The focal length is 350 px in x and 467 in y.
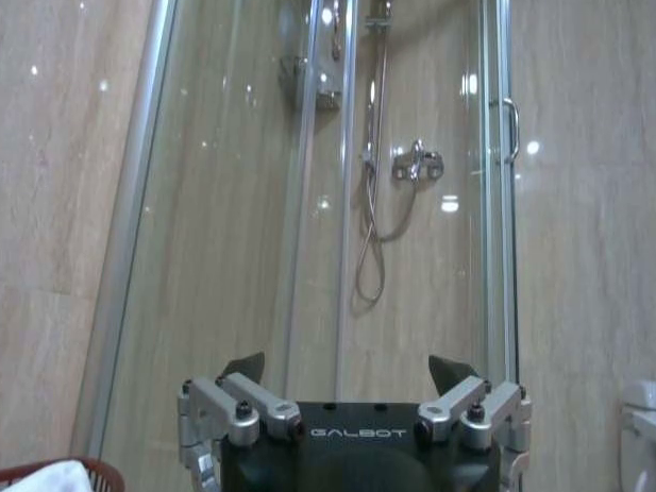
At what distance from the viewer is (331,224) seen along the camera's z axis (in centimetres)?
67.3

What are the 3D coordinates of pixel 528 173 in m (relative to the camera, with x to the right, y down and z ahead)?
(0.768, -0.207, 1.325)

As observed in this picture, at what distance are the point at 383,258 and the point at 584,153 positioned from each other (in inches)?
31.57

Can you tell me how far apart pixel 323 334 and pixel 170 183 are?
420 millimetres

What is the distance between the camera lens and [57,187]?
60.1 cm

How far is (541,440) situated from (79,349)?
1322 mm

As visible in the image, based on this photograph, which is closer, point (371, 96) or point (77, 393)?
point (77, 393)

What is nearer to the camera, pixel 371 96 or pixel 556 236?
pixel 556 236

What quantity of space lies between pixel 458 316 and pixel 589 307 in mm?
433

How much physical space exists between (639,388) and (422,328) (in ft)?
2.102

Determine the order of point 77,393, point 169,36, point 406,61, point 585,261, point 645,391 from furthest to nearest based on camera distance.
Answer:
point 406,61 > point 585,261 > point 645,391 > point 169,36 > point 77,393

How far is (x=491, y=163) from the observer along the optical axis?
955 mm

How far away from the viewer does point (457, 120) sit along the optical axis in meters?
1.434

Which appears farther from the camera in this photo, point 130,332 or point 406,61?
point 406,61

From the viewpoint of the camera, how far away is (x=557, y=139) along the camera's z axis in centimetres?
132.4

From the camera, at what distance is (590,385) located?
3.767ft

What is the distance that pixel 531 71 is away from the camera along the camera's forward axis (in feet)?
4.562

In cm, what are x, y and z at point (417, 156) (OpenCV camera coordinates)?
(36.8, -27.5, 143.8)

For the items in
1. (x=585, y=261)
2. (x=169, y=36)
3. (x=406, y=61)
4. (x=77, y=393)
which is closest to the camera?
(x=77, y=393)

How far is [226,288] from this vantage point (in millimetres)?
609

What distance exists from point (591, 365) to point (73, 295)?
4.802ft

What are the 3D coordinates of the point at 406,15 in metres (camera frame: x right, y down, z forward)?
(0.360, -0.792, 1.598)

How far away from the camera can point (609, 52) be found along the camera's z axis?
1.342 meters
